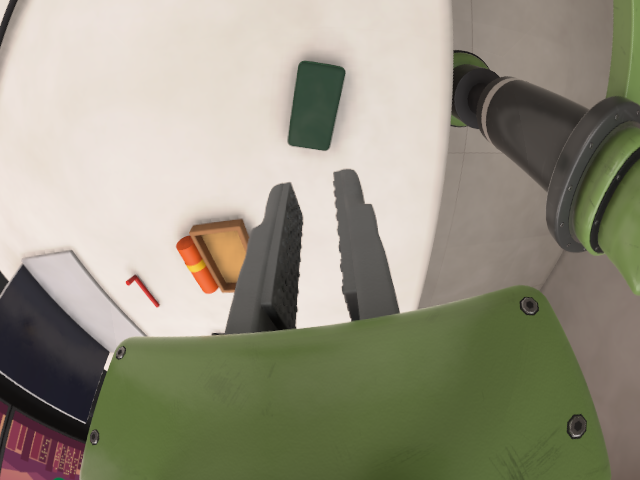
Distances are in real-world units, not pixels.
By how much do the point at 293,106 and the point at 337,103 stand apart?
0.155ft

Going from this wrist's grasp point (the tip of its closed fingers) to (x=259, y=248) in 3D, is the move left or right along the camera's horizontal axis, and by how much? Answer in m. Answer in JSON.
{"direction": "left", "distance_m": 0.019}

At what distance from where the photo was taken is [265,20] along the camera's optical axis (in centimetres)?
21.8

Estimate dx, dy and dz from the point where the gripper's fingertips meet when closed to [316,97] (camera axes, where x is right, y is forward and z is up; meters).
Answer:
(-0.002, 0.115, 0.118)

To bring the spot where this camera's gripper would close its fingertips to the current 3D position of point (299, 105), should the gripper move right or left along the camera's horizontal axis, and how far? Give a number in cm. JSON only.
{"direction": "left", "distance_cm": 2.0}

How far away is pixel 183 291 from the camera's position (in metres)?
0.514

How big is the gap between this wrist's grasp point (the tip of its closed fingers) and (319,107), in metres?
0.165

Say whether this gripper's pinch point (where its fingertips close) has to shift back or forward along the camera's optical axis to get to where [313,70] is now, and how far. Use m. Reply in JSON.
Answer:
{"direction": "forward", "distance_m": 0.096}

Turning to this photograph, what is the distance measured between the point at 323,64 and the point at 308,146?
9.5 centimetres

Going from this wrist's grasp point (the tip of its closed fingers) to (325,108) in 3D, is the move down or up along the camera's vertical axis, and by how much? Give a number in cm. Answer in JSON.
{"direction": "up", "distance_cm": 10.9}

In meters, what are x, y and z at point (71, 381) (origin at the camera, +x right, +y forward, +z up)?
(-0.839, 0.548, -0.478)

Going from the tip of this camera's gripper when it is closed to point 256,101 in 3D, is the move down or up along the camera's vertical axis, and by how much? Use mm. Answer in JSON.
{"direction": "up", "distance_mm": 129}

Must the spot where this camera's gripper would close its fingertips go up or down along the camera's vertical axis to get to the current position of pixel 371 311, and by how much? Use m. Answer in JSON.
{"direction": "down", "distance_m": 0.049}

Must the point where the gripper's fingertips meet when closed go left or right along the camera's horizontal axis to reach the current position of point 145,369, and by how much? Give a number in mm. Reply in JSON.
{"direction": "left", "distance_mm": 39}

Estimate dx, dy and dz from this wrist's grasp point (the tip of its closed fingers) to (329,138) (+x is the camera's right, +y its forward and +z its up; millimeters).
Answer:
(12, 148, 82)

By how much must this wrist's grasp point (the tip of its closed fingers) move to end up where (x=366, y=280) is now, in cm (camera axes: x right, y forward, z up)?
(1.4, -7.3, -4.2)

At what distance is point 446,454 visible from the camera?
1.05 inches

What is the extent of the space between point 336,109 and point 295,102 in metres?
0.045

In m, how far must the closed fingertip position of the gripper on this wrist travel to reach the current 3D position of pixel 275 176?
0.220

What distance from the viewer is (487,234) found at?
1.410 metres
